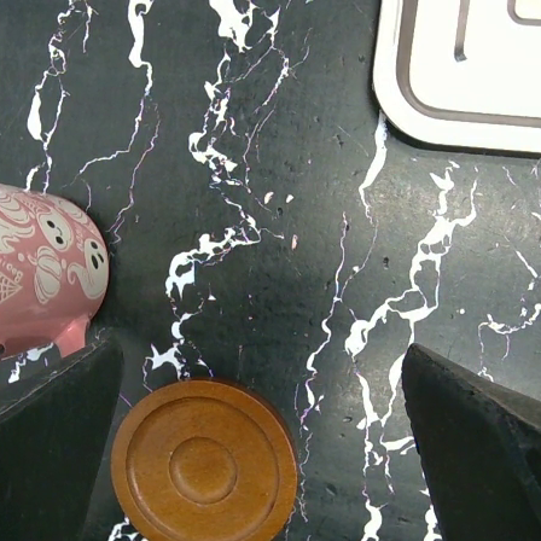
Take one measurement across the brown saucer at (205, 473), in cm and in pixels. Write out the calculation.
True span ≈ 10.8 cm
Edge pixels: (111, 470), (296, 470)
Apparent span = 296 - 111 = 185 px
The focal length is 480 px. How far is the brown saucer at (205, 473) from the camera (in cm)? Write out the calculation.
Depth = focal length × true span / apparent span = 480 × 10.8 / 185 = 28.0 cm
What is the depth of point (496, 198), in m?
0.25
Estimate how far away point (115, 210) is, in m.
0.27
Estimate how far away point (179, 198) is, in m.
0.27
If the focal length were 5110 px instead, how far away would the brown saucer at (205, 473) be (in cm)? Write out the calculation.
Depth = focal length × true span / apparent span = 5110 × 10.8 / 185 = 298.3 cm
